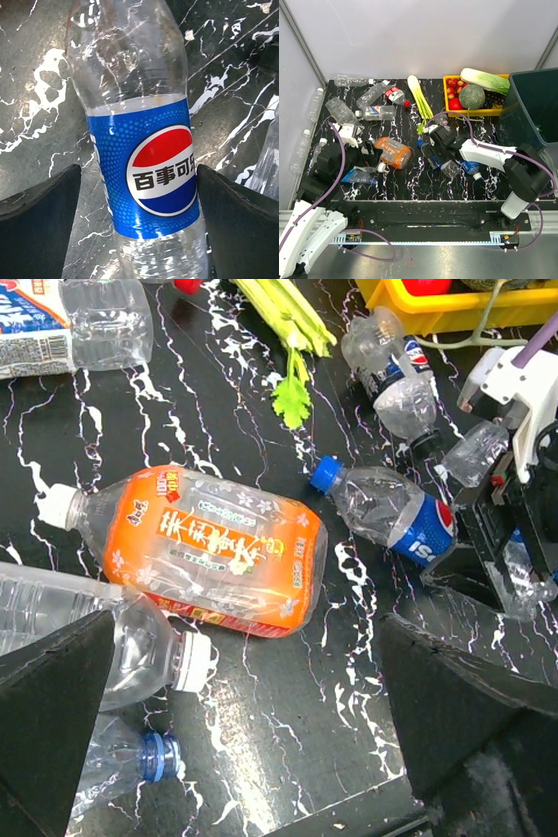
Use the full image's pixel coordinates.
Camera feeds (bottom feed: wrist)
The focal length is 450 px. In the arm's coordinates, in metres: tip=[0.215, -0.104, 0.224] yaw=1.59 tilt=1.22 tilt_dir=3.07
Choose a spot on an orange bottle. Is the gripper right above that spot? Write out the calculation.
Orange bottle: pixel (207, 552)
Spot straight below the gripper: (185, 669)
Gap right in the picture ≈ 0.008 m
Gap up in the picture ≈ 0.076 m
Picture right, in the arm's axes = (cos(yaw), sin(yaw)) = (cos(1.59), sin(1.59)) = (-0.019, 1.000)
Picture up, in the arm's axes = (-sin(yaw), cos(yaw)) = (-1.000, -0.019)
Move = gap right × picture right + gap up × picture up = 0.008 × (-0.019, 1.000) + 0.076 × (-1.000, -0.019) = (-0.076, 0.007) m
Target = tip + move = (0.215, -0.104) + (-0.076, 0.007) = (0.139, -0.097) m
Length of the move = √((-0.076)² + 0.007²) = 0.076 m
Lined up (within 0.02 m)? 0.076 ≥ 0.02, so no
